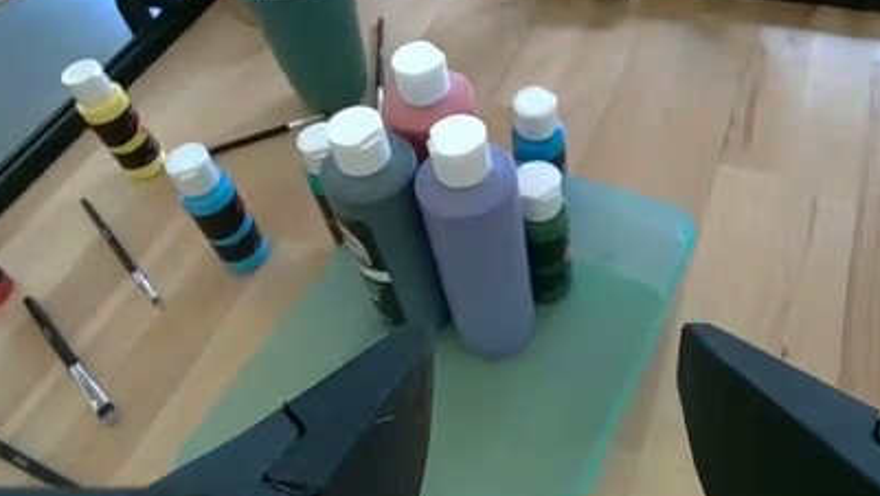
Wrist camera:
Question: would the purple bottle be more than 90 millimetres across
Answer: no

